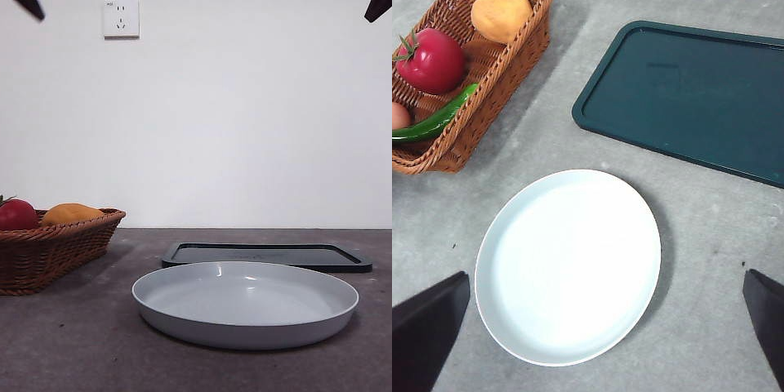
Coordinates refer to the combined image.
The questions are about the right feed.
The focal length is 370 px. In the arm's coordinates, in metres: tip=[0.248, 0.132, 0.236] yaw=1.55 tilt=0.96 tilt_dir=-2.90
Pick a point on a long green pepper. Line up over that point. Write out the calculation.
Long green pepper: at (422, 123)
Spot straight below the gripper: (698, 363)
Gap right in the image ≈ -0.288 m
Gap up in the image ≈ 0.269 m
Image right, in the arm's axes = (cos(yaw), sin(yaw)) = (cos(1.55), sin(1.55)) = (0.021, 1.000)
Image up, in the arm's axes = (-sin(yaw), cos(yaw)) = (-1.000, 0.021)
Move = gap right × image right + gap up × image up = -0.288 × (0.021, 1.000) + 0.269 × (-1.000, 0.021) = (-0.275, -0.282) m
Goal = tip + move = (0.248, 0.132) + (-0.275, -0.282) = (-0.027, -0.150) m
Length of the move = √((-0.275)² + (-0.282)²) = 0.394 m
Lined up before the move (within 0.02 m)? 0.394 ≥ 0.02, so no
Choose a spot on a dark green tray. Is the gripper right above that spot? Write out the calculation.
Dark green tray: at (715, 98)
Spot straight below the gripper: (698, 363)
Gap right in the image ≈ 0.052 m
Gap up in the image ≈ 0.249 m
Image right, in the arm's axes = (cos(yaw), sin(yaw)) = (cos(1.55), sin(1.55)) = (0.021, 1.000)
Image up, in the arm's axes = (-sin(yaw), cos(yaw)) = (-1.000, 0.021)
Move = gap right × image right + gap up × image up = 0.052 × (0.021, 1.000) + 0.249 × (-1.000, 0.021) = (-0.248, 0.057) m
Goal = tip + move = (0.248, 0.132) + (-0.248, 0.057) = (0.000, 0.189) m
Length of the move = √((-0.248)² + 0.057²) = 0.254 m
Lined up (within 0.02 m)? 0.254 ≥ 0.02, so no
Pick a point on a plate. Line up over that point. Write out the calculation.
Plate: at (568, 264)
Spot straight below the gripper: (698, 363)
Gap right in the image ≈ -0.109 m
Gap up in the image ≈ 0.089 m
Image right, in the arm's axes = (cos(yaw), sin(yaw)) = (cos(1.55), sin(1.55)) = (0.021, 1.000)
Image up, in the arm's axes = (-sin(yaw), cos(yaw)) = (-1.000, 0.021)
Move = gap right × image right + gap up × image up = -0.109 × (0.021, 1.000) + 0.089 × (-1.000, 0.021) = (-0.091, -0.107) m
Goal = tip + move = (0.248, 0.132) + (-0.091, -0.107) = (0.157, 0.025) m
Length of the move = √((-0.091)² + (-0.107)²) = 0.140 m
Lined up before the move (within 0.02 m)? 0.140 ≥ 0.02, so no
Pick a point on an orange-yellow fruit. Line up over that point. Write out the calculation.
Orange-yellow fruit: at (501, 16)
Spot straight below the gripper: (698, 363)
Gap right in the image ≈ -0.178 m
Gap up in the image ≈ 0.389 m
Image right, in the arm's axes = (cos(yaw), sin(yaw)) = (cos(1.55), sin(1.55)) = (0.021, 1.000)
Image up, in the arm's axes = (-sin(yaw), cos(yaw)) = (-1.000, 0.021)
Move = gap right × image right + gap up × image up = -0.178 × (0.021, 1.000) + 0.389 × (-1.000, 0.021) = (-0.393, -0.170) m
Goal = tip + move = (0.248, 0.132) + (-0.393, -0.170) = (-0.145, -0.038) m
Length of the move = √((-0.393)² + (-0.170)²) = 0.428 m
Lined up before the move (within 0.02 m)? 0.428 ≥ 0.02, so no
